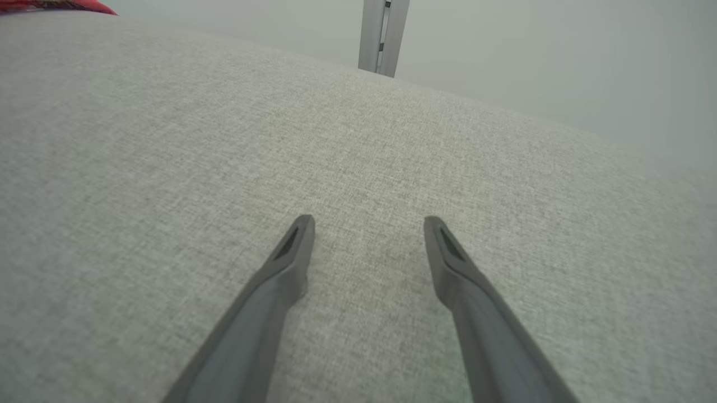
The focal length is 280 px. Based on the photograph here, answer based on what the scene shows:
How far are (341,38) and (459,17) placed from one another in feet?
0.70

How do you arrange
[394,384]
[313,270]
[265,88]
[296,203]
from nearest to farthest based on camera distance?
[394,384]
[313,270]
[296,203]
[265,88]

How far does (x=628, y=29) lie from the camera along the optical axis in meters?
0.39

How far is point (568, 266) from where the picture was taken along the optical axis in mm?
115

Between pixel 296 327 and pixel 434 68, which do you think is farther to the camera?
pixel 434 68

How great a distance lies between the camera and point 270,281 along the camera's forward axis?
0.07 meters

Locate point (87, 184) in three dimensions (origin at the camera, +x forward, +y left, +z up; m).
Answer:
(0.114, 0.115, 0.006)

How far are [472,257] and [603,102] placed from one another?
0.55m

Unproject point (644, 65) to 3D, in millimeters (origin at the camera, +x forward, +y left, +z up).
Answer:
(410, -451, 211)

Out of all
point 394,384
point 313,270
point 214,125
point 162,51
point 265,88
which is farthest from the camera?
point 162,51

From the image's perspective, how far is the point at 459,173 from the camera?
149 millimetres

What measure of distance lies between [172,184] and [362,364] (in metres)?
0.10

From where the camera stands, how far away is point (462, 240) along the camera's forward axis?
0.12m

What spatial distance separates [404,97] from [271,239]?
0.16 m

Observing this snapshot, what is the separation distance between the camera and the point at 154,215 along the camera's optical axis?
107mm

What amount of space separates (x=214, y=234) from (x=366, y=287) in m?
0.06

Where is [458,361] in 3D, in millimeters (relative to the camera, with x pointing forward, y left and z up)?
(84, -31, -50)

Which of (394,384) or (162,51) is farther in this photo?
(162,51)

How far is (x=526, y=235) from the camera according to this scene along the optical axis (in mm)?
123

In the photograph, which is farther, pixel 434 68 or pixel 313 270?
pixel 434 68

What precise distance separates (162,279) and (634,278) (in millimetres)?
186

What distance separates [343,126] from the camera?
16.8 centimetres

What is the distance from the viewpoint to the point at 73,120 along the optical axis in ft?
0.47
